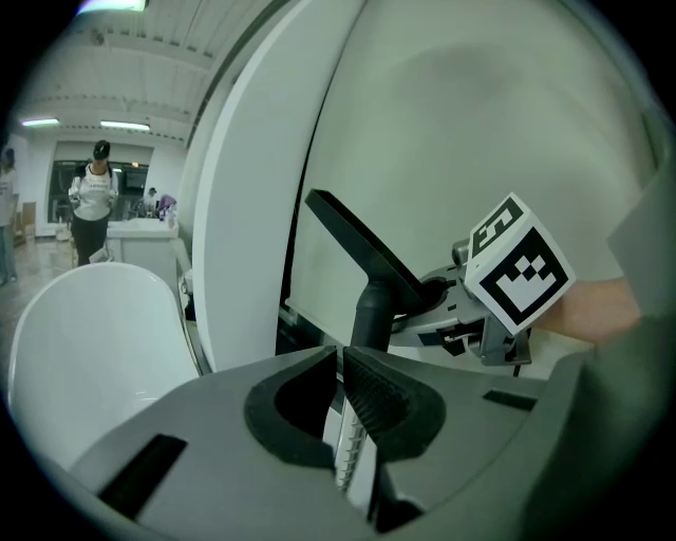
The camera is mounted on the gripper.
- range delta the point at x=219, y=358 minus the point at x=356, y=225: 16.9cm.
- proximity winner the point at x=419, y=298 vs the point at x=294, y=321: The point at x=419, y=298.
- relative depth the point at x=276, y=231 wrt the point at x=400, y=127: 15.4cm.
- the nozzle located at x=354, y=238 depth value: 15.1cm.
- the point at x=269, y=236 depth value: 35.3cm.
